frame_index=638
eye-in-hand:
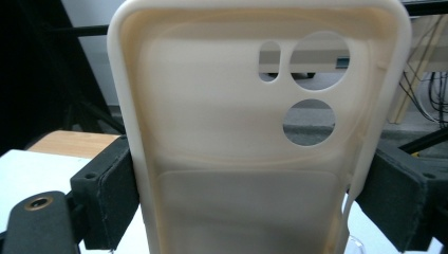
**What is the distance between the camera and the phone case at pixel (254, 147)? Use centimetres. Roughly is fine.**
7 cm

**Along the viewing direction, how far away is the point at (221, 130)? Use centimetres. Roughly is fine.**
7 cm

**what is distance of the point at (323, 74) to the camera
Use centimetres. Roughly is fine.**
190 cm

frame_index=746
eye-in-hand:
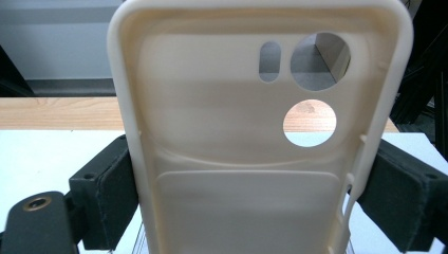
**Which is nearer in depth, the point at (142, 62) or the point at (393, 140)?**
the point at (142, 62)

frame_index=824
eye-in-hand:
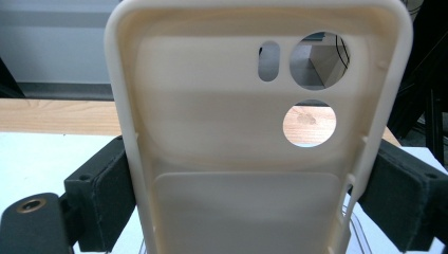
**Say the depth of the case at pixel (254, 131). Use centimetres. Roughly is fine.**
8 cm

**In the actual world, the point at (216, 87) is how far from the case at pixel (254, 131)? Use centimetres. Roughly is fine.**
2 cm

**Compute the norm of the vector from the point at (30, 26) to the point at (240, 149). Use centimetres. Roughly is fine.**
159 cm

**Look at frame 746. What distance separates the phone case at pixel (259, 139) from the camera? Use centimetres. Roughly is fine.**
7 cm

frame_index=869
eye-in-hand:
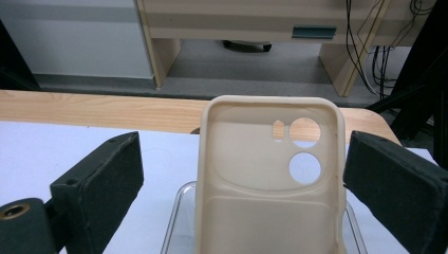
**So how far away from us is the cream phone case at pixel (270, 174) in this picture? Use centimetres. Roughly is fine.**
14 cm

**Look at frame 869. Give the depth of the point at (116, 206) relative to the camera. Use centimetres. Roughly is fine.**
7 cm

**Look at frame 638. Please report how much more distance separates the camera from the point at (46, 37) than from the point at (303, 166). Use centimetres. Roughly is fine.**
109 cm

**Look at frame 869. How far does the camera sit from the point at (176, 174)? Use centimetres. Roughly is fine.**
23 cm

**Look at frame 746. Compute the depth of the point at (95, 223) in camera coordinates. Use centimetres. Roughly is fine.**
6 cm

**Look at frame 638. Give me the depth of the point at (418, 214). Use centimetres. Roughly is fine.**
6 cm

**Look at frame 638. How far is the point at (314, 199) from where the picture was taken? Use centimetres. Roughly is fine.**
8 cm

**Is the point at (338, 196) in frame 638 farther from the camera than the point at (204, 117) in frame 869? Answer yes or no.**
no

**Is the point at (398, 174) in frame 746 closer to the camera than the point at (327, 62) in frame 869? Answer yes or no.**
yes

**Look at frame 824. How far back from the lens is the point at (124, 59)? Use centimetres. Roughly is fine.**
7 cm

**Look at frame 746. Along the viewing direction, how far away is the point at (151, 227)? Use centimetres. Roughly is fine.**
8 cm

